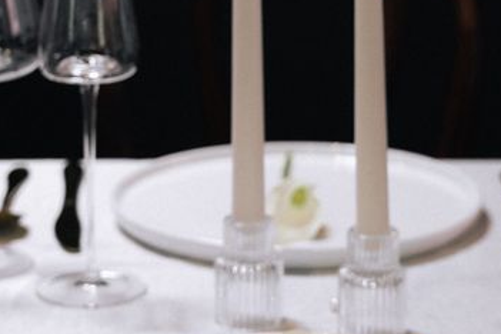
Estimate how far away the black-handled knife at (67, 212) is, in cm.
149.4
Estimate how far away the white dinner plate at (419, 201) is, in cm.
153.2
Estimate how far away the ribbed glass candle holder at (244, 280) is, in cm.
124.7
